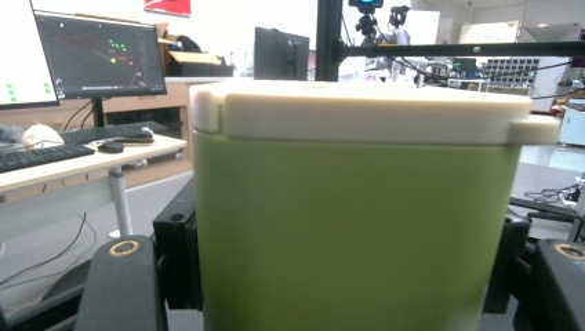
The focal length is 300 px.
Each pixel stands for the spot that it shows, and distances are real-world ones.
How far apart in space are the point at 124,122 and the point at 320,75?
64.22 inches

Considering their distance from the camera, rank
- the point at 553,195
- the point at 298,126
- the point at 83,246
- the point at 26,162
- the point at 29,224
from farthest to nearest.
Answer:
the point at 553,195 > the point at 83,246 > the point at 29,224 > the point at 26,162 > the point at 298,126

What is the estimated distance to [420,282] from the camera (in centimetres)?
6.1

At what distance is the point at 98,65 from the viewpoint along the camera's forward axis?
4.063 feet

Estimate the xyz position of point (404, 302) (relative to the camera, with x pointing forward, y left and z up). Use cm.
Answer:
(6.2, -2.3, -2.9)

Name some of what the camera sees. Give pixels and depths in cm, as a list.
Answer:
- cream-white lid (366, 117): 5.2 cm

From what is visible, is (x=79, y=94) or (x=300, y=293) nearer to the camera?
(x=300, y=293)

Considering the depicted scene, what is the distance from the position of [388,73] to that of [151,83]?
121.8 centimetres

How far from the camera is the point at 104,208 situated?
86.78 inches

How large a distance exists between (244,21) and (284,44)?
1.932 metres

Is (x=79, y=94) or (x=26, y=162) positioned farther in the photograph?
(x=79, y=94)

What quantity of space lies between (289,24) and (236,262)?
422.6 centimetres

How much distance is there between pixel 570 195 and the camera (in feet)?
7.995

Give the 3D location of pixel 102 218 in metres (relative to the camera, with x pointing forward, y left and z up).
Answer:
(2.075, 1.327, -0.365)

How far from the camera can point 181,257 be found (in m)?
0.074

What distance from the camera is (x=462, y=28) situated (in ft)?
20.599

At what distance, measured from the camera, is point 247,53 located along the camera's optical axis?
3.413m

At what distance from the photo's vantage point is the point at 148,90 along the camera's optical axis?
1393mm
